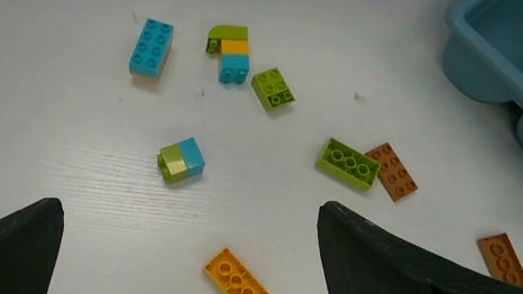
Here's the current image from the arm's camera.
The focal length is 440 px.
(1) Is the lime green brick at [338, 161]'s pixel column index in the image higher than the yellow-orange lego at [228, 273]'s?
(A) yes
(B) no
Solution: A
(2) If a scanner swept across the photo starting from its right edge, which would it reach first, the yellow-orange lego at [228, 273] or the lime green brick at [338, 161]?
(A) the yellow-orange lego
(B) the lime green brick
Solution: B
